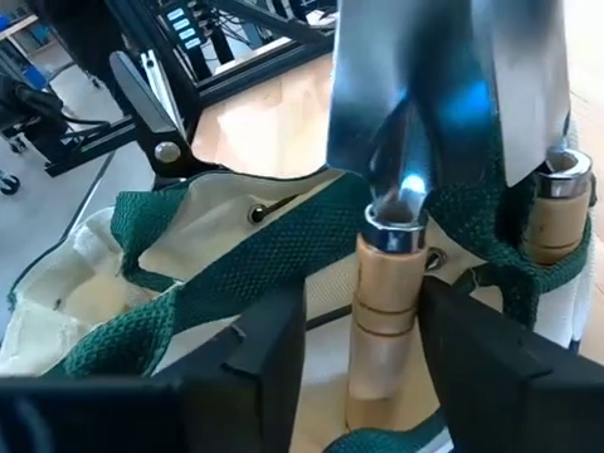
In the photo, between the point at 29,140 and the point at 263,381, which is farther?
the point at 29,140

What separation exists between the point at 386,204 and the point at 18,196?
4.15 m

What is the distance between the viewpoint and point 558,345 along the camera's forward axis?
0.216 feet

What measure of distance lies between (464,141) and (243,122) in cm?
49.5

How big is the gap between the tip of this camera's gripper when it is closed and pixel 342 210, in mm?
24

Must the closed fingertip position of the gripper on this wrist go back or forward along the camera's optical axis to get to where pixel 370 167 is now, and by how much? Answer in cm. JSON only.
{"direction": "back", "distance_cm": 2.1}

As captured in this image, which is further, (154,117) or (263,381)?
(154,117)

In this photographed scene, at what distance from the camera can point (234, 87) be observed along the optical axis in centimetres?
63.9

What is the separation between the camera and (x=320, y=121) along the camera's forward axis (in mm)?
459

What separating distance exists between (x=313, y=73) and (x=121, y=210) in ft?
1.53

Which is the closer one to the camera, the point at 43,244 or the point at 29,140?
the point at 29,140

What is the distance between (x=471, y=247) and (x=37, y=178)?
428.2 centimetres

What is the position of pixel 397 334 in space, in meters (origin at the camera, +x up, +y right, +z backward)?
(-0.026, 0.023, -0.096)

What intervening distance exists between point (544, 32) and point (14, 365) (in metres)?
0.15

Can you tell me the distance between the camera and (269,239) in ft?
0.39

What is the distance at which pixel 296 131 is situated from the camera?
18.31 inches

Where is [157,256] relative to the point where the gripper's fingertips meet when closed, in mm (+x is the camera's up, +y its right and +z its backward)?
(6, -76, -62)

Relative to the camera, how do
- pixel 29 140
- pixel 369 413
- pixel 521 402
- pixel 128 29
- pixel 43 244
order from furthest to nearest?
1. pixel 43 244
2. pixel 29 140
3. pixel 128 29
4. pixel 369 413
5. pixel 521 402

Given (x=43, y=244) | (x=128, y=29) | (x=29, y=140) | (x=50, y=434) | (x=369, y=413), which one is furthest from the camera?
(x=43, y=244)

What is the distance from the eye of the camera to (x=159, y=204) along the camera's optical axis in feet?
0.54

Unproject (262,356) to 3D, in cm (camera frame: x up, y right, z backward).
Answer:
(-2.0, -0.6, -6.4)

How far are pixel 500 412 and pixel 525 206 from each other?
0.185ft

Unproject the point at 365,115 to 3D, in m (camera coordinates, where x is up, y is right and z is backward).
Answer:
(0.023, 0.013, -0.084)

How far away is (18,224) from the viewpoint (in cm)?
305.8

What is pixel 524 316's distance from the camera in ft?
0.36

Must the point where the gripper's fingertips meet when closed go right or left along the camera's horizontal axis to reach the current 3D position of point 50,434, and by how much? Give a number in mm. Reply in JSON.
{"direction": "left", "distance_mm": 39}

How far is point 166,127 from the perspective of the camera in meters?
0.16
